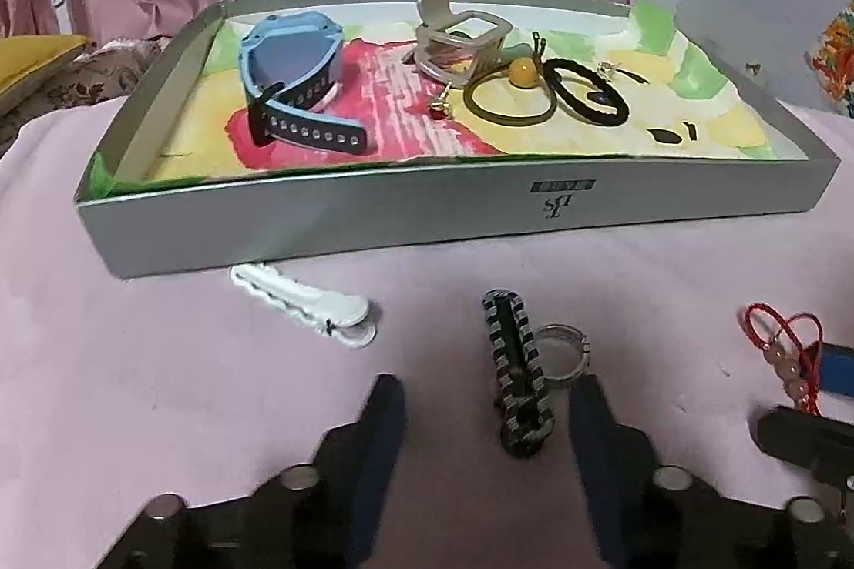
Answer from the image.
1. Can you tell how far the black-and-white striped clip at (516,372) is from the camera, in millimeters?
134 mm.
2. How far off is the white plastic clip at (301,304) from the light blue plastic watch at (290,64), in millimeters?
148 mm.
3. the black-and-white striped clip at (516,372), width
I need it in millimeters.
14 mm.
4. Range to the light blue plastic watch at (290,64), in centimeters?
21.7 cm.
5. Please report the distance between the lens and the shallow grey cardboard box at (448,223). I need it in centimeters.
16.0 cm.
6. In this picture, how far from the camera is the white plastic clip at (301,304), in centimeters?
13.9 cm.
